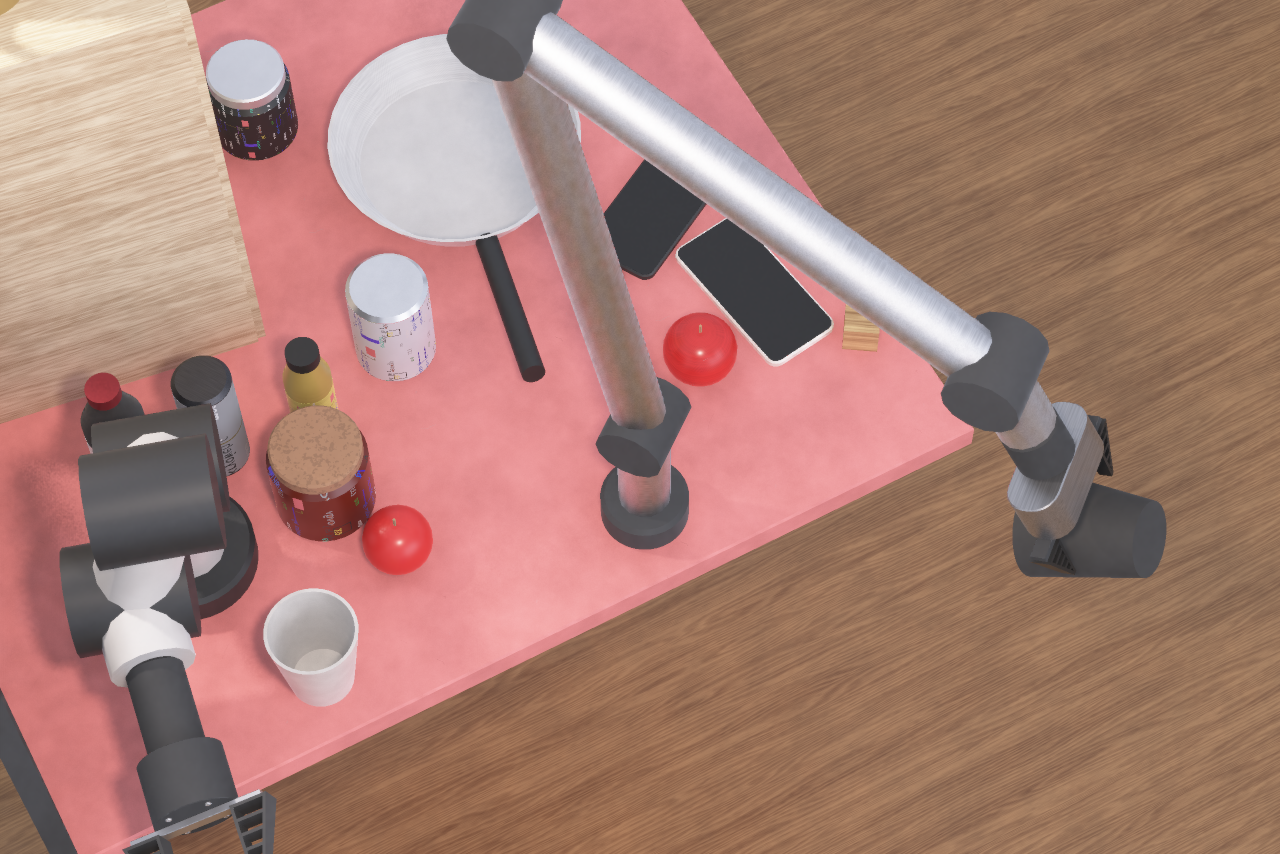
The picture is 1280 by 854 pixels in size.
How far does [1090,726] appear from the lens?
137.94 inches

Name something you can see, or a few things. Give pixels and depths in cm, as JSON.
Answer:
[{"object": "pan", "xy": [438, 165], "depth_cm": 277.2}, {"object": "can", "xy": [391, 317], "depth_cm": 256.6}]

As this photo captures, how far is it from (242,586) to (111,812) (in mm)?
228

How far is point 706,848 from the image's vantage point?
11.257 ft

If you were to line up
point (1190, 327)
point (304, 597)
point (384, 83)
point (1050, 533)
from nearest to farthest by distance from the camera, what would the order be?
point (1050, 533) → point (304, 597) → point (384, 83) → point (1190, 327)

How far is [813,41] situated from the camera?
4.01 m

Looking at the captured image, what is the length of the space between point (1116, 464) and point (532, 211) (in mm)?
1209

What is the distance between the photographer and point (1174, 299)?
379.9 centimetres

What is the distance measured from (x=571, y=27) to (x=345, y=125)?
0.77 m

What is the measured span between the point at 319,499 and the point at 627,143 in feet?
1.95

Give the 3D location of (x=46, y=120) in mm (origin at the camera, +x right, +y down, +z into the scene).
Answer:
(-471, -243, 2301)

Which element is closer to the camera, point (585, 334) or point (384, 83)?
point (585, 334)

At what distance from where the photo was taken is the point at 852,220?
3.86 meters

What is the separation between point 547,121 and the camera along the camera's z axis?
82.36 inches

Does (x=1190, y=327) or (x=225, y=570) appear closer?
(x=225, y=570)

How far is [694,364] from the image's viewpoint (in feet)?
8.55

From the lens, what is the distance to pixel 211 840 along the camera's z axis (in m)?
3.44

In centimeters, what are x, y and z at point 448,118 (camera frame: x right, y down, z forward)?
(-18.5, -29.8, 279.9)
